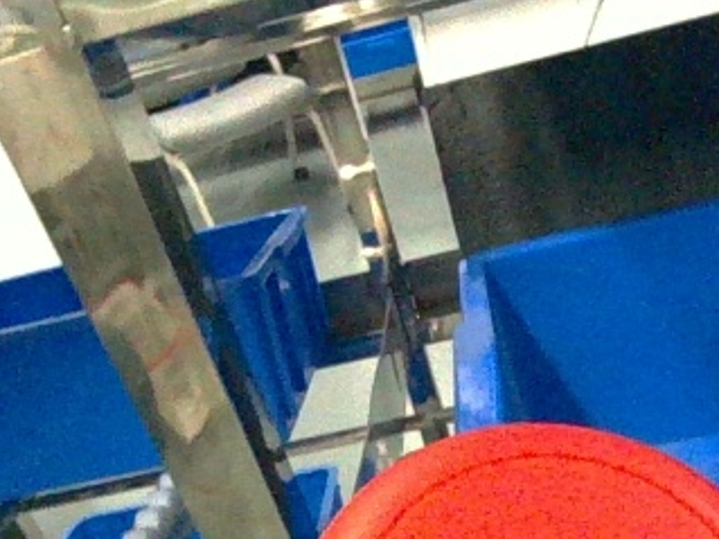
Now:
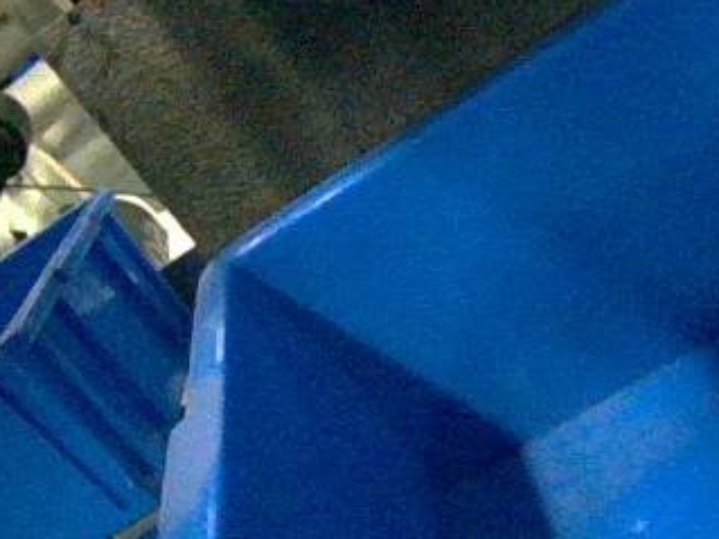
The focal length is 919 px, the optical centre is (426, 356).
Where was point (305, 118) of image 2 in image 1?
[558, 192]
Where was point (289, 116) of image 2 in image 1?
[549, 188]
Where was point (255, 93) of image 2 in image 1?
[536, 167]
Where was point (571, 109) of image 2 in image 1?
out of view
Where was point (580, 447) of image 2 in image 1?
hidden
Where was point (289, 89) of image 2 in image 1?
[556, 172]
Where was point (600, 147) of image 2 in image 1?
out of view
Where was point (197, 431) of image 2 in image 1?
[461, 338]
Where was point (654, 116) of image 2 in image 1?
out of view
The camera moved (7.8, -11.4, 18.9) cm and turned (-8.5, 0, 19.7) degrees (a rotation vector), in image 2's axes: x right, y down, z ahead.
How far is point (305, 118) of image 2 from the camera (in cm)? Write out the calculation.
In image 1: (558, 192)
Lens distortion: small
Without the rotation = (558, 192) rotated by (8.5, 0, -19.7) degrees = (474, 12)
Disparity in x = 474 − 305 = 169 px
Pixels from centre = 474 − 426 = 48 px
Depth = (focal length × move right − pixels from centre × move ahead) / disparity = (919 × 7.8 − 48 × 18.9) / 169 = (7168.2 − 907.2) / 169 = 6261 / 169 = 37.0 cm
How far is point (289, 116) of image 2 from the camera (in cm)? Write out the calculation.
In image 1: (549, 188)
Lens distortion: small
Without the rotation = (549, 188) rotated by (8.5, 0, -19.7) degrees = (464, 11)
Disparity in x = 464 − 289 = 175 px
Pixels from centre = 464 − 426 = 38 px
Depth = (focal length × move right − pixels from centre × move ahead) / disparity = (919 × 7.8 − 38 × 18.9) / 175 = (7168.2 − 718.2) / 175 = 6450 / 175 = 36.9 cm
